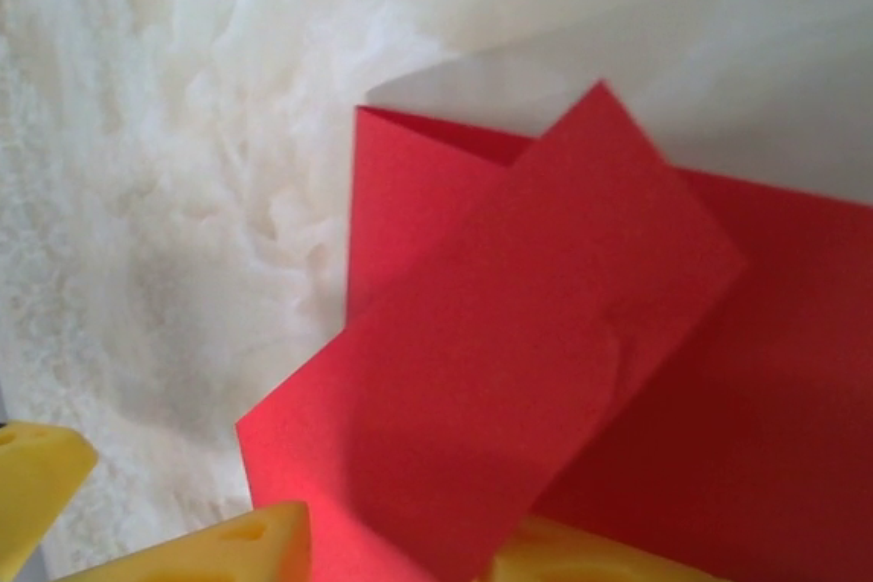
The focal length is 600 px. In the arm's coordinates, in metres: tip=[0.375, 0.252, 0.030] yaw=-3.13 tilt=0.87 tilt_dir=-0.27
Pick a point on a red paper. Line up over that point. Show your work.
Red paper: pixel (431, 422)
Where the gripper would land: (390, 530)
Error right in the image ≈ 0.010 m
Error up in the image ≈ 0.023 m
Image right, in the arm's axes = (cos(yaw), sin(yaw)) = (cos(-3.13), sin(-3.13)) = (-1.000, -0.012)
Image up, in the arm's axes = (-sin(yaw), cos(yaw)) = (0.012, -1.000)
Move = error right × image right + error up × image up = 0.010 × (-1.000, -0.012) + 0.023 × (0.012, -1.000) = (-0.010, -0.023) m
New position = tip + move = (0.375, 0.252) + (-0.010, -0.023) = (0.365, 0.229) m
Distance to move = √((-0.010)² + (-0.023)²) = 0.025 m
Lined up before moving (within 0.02 m)? 0.025 ≥ 0.02, so no
